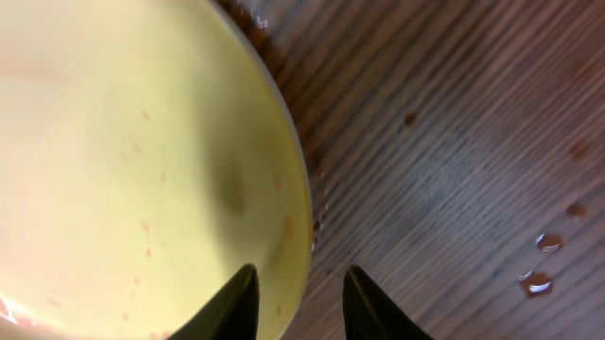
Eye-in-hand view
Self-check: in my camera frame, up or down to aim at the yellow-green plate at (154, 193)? up
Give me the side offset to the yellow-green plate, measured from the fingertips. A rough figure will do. left: 5 centimetres
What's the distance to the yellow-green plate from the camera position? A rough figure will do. approx. 11 centimetres
